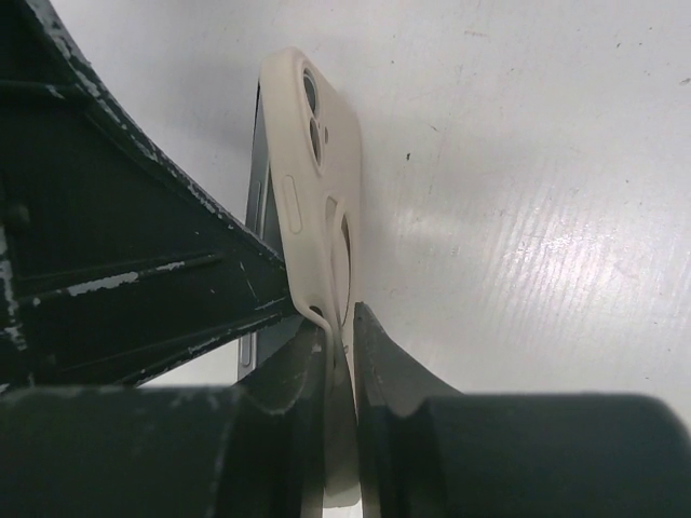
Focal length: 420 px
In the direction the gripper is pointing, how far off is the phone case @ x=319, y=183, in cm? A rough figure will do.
2cm
